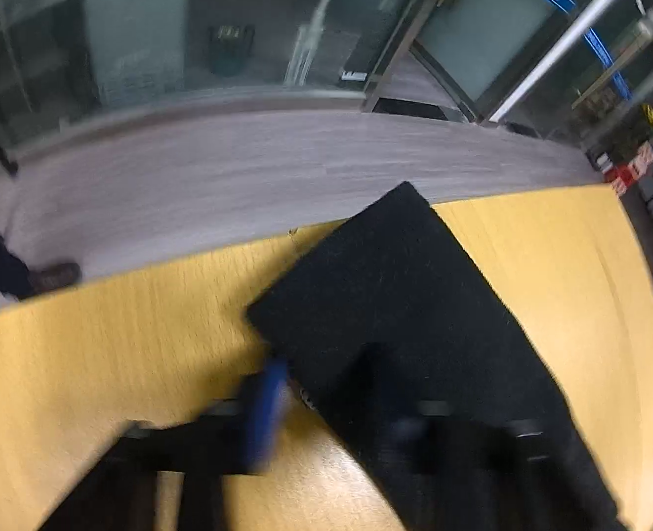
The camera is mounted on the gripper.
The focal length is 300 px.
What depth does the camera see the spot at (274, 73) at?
43.5 in
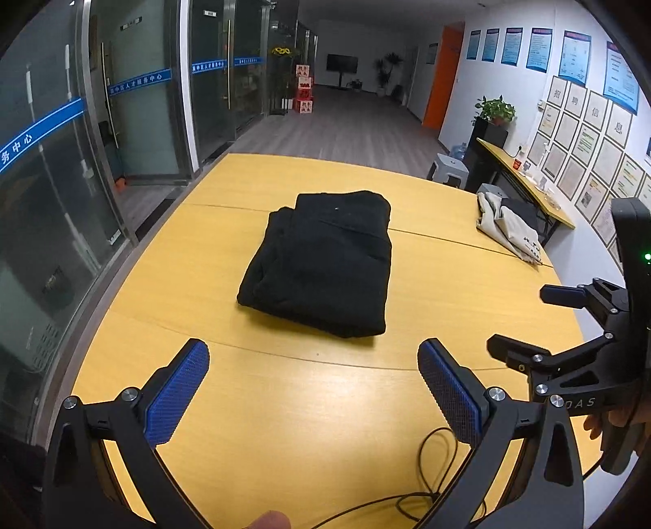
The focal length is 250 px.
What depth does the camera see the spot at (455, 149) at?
113.9 in
